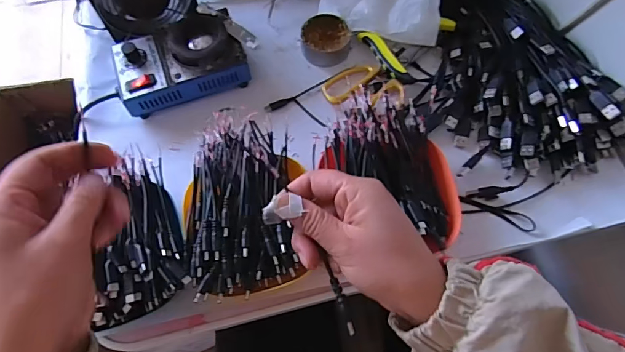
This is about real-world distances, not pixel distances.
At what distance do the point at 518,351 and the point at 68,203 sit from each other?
0.28 m

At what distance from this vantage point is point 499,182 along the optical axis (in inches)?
17.78

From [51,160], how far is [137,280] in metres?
0.16

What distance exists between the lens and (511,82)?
46.8 centimetres

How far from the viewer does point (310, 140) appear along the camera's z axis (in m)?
0.48

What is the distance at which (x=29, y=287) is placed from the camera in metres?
0.22

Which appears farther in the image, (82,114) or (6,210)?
(82,114)

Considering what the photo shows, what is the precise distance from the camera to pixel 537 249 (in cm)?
68.6

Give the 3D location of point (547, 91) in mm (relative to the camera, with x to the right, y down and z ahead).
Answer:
(254, -91, 452)

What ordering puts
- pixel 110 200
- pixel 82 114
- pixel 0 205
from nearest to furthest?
pixel 0 205 → pixel 110 200 → pixel 82 114

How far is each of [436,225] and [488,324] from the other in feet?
0.55

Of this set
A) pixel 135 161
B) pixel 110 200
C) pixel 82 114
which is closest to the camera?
pixel 110 200

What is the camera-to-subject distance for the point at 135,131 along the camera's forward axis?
49.9 centimetres

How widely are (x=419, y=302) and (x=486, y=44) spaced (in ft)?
1.14

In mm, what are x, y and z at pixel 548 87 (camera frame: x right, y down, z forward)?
(257, -97, 456)

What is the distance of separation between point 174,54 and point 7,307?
33.5cm

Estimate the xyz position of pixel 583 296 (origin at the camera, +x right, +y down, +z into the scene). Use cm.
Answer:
(39.1, 17.4, 60.4)

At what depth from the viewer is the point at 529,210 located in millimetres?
442

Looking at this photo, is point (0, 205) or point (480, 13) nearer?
point (0, 205)

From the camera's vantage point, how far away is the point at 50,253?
0.751ft

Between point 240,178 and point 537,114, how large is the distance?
1.045ft

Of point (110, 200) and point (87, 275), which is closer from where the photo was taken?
point (87, 275)

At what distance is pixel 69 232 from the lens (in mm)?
239
